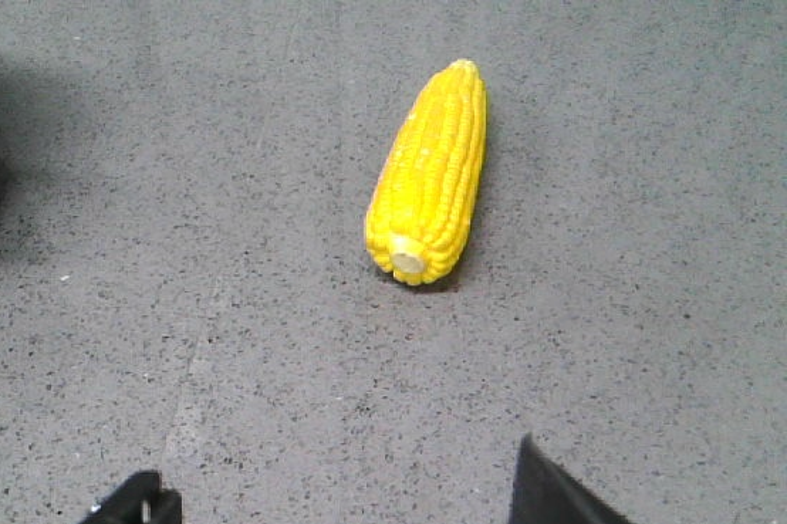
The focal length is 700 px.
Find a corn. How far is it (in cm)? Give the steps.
Location: (422, 205)
Opposite edges: (390, 155), (478, 186)
Apparent size = sqrt((478 - 390)^2 + (186 - 155)^2) = 93 px
Actual size: about 4.9 cm
Depth = focal length * actual size / apparent size = 700 * 4.9 / 93 = 36.9 cm
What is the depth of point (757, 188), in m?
0.408
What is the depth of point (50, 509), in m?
0.290
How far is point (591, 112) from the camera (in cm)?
45.5
